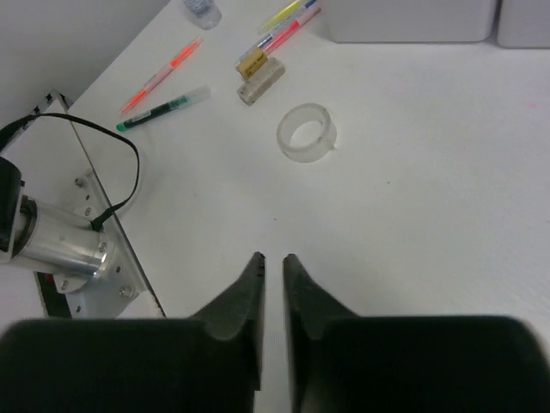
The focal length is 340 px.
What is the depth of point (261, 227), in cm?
29.8
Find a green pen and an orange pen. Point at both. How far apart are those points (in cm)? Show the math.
Green pen: at (201, 94), depth ~ 39.8 cm
Orange pen: at (186, 52), depth ~ 43.7 cm
Gap across the image ~ 7.5 cm
Depth gap = 43.7 - 39.8 = 3.9 cm
Total distance = sqrt(gap across the image**2 + depth gap**2) = sqrt(7.5**2 + 3.9**2) = 8.5 cm
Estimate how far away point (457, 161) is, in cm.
24.8
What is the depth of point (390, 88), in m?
0.29
